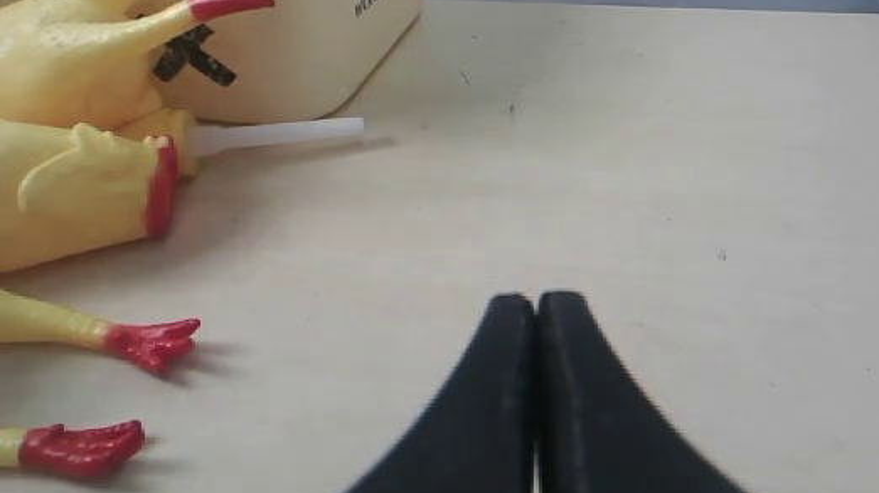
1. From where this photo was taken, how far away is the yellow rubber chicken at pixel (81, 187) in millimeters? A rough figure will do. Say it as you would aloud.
Three hundred eighty-six millimetres.
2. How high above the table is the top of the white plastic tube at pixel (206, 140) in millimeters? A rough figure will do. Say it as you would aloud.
Twenty millimetres.
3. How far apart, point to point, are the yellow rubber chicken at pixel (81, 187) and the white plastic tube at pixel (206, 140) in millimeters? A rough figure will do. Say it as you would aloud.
Ninety-five millimetres.
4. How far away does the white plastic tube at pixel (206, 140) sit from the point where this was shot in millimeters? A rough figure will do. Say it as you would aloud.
Four hundred seventy-six millimetres.
